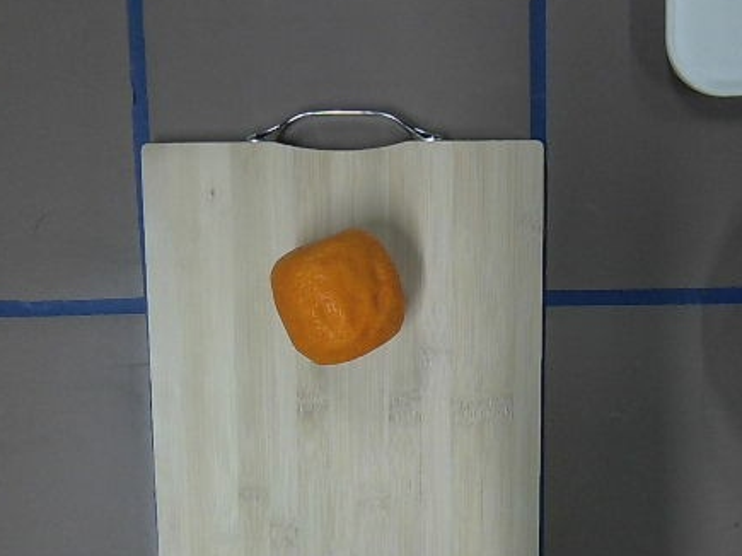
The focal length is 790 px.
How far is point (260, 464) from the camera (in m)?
0.49
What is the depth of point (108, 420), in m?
0.50
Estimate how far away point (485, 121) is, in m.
0.47
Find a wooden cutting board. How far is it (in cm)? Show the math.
Pixel: (359, 495)
Opposite edges: (154, 405), (539, 405)
Size in the image = 539 − 154 = 385 px
Physical size ≈ 23.9 cm
Depth = focal length × physical size ÷ size in the image = 790 × 23.9 ÷ 385 = 49.0 cm
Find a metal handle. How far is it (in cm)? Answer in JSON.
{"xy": [278, 128], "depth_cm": 47.4}
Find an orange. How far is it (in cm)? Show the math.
Pixel: (340, 302)
Opposite edges: (282, 318), (398, 278)
Size in the image = √((398 − 282)² + (318 − 278)²) = 123 px
Physical size ≈ 6.7 cm
Depth = focal length × physical size ÷ size in the image = 790 × 6.7 ÷ 123 = 43.0 cm
